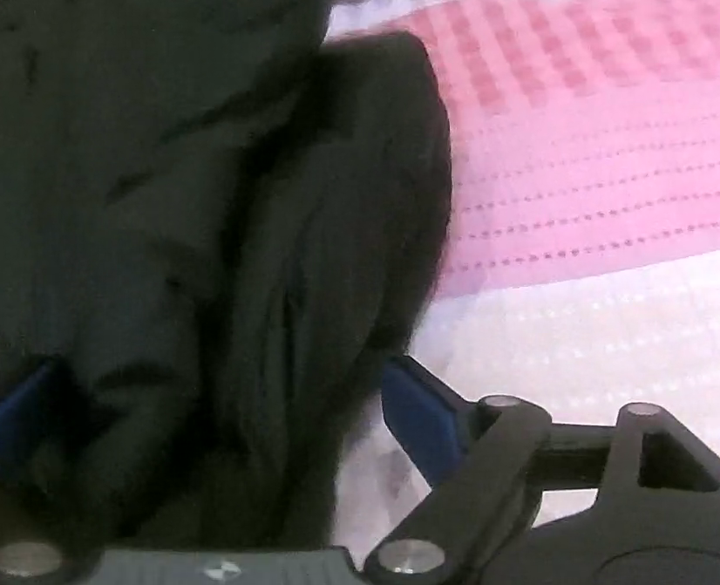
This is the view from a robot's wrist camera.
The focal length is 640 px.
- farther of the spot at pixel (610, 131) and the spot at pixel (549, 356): spot at pixel (610, 131)
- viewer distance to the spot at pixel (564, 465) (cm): 8.8
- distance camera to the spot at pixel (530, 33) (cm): 40.9
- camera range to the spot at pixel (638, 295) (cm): 23.0
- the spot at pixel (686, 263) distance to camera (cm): 23.4
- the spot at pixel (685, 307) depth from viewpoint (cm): 21.9
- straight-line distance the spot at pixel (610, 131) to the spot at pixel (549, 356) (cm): 14.9
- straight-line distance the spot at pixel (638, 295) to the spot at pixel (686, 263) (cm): 2.7
